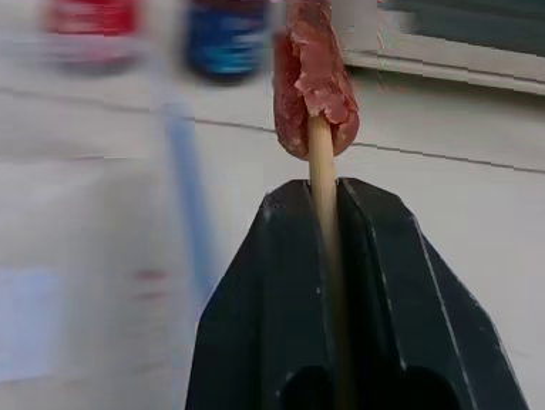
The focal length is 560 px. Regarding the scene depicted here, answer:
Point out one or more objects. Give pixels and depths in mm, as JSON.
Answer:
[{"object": "skewer", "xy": [325, 194], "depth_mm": 93}, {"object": "sausage", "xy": [313, 93], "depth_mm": 114}]

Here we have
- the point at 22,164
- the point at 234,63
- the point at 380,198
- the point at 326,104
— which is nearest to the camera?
the point at 380,198

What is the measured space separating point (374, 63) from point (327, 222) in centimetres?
28.9

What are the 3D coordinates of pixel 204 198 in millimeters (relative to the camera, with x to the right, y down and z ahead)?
(-32, -3, 262)

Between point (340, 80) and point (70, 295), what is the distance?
0.526ft

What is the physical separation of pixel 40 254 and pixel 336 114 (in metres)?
0.17

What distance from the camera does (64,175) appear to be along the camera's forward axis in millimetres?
273

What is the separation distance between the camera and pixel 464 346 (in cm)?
6.2

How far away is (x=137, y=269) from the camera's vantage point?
0.24m

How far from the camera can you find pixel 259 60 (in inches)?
13.43

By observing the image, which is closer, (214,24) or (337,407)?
(337,407)

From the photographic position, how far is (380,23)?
1.103 feet

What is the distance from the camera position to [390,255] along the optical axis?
0.232 feet

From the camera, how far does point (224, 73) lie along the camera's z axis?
1.107 ft

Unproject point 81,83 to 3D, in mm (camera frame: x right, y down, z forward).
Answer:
(-106, -68, 309)

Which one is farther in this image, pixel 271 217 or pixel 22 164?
pixel 22 164

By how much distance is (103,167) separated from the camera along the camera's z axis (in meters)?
0.28
